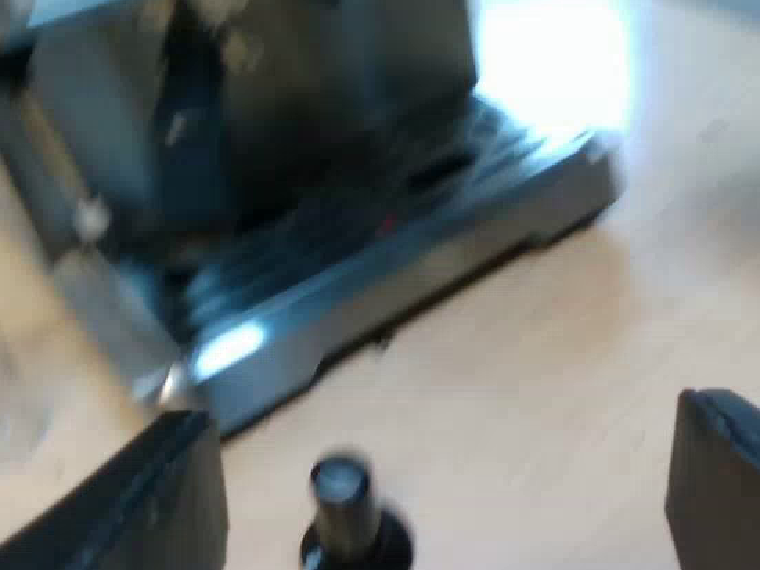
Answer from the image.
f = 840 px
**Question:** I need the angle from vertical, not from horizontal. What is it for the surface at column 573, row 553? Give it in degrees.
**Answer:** 90°

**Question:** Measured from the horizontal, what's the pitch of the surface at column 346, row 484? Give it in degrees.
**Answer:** 3°

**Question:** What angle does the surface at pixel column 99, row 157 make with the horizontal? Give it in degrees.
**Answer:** 89°

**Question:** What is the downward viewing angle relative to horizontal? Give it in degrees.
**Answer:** 42°

